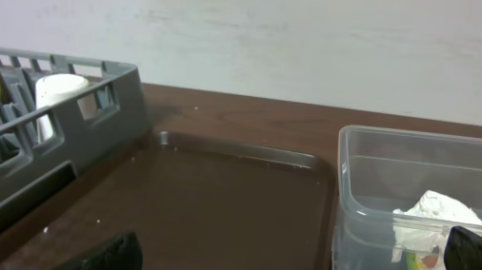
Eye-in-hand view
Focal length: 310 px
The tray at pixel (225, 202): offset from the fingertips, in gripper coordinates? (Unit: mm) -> The TCP reaches the tray at pixel (225, 202) after a tool-frame translation of 72 mm left, 139 mm down and 222 mm forward.
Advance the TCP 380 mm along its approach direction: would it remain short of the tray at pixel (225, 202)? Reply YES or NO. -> NO
